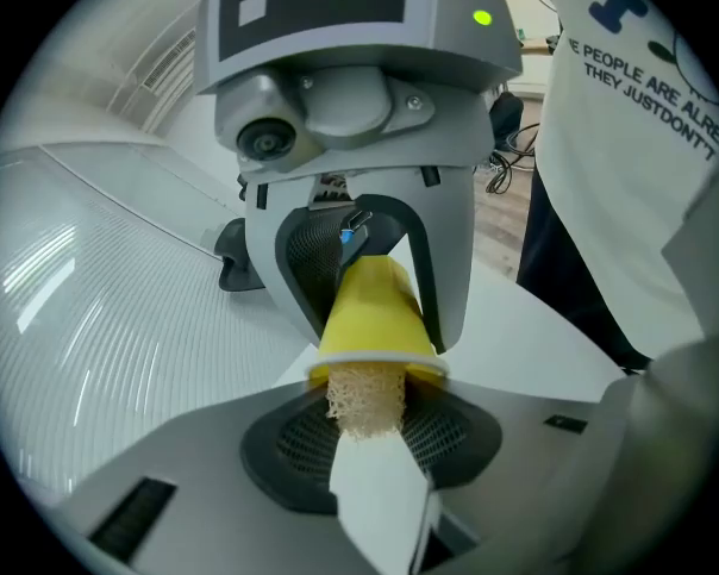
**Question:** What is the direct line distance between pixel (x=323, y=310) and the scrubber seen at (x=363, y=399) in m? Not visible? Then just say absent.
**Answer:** 0.057

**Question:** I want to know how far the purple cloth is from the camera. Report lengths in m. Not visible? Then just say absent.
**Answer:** absent

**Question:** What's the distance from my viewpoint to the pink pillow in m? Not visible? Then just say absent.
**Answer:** absent

